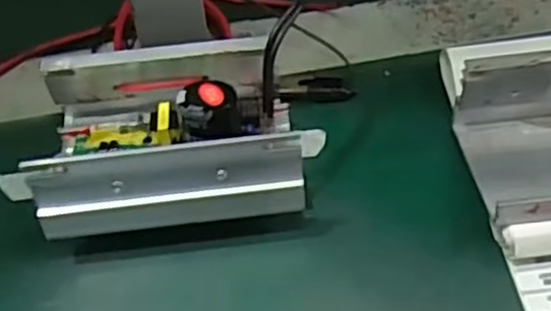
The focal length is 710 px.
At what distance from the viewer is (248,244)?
14.71 inches

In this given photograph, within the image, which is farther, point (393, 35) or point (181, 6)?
point (393, 35)

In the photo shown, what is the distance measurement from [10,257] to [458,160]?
252 millimetres

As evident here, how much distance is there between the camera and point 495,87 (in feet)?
1.240

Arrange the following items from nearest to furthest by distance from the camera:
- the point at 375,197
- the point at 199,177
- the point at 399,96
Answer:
the point at 199,177 < the point at 375,197 < the point at 399,96

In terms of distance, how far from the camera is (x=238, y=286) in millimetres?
358

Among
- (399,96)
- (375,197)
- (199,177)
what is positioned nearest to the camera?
(199,177)

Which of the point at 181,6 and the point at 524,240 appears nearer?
the point at 524,240

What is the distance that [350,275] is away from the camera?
1.172 feet

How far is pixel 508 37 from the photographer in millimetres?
453

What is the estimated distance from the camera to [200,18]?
1.358 ft

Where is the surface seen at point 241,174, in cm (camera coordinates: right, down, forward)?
(-1.6, 0.9, 34.2)

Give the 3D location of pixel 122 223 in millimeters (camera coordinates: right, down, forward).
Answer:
(-77, 34, 357)

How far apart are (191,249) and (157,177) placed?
5.5cm

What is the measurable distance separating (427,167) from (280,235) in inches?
3.61

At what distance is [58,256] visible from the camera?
37.5 cm

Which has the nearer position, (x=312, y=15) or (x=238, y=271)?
(x=238, y=271)

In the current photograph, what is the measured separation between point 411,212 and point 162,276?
0.136 metres

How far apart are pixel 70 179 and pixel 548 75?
251 mm

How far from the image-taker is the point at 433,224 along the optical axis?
0.375 meters

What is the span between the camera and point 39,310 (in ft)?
1.185

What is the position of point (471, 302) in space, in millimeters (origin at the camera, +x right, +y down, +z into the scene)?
(96, 72, 349)

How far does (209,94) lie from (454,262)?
0.494 ft
